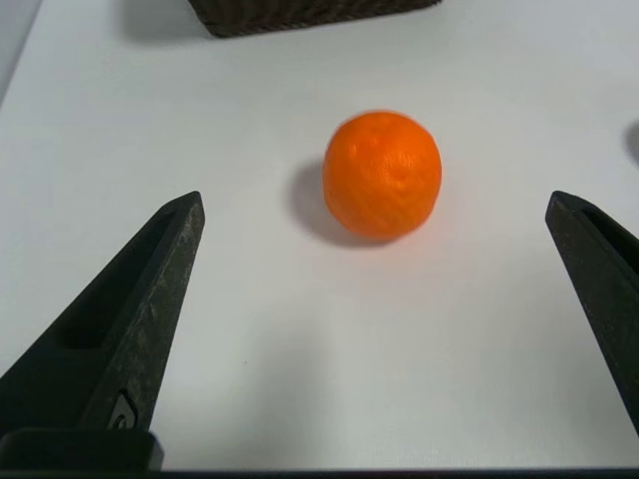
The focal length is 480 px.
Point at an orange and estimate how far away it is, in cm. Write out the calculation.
Position in the image: (383, 157)
Opposite edges: (361, 235), (401, 115)
Size in the image = sqrt((401 - 361)^2 + (235 - 115)^2) = 126 px
Actual size: about 7.4 cm
Depth = focal length * actual size / size in the image = 480 * 7.4 / 126 = 28.2 cm
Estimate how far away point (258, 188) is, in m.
0.345
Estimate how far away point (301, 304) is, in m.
0.292
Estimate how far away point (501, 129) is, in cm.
36.4
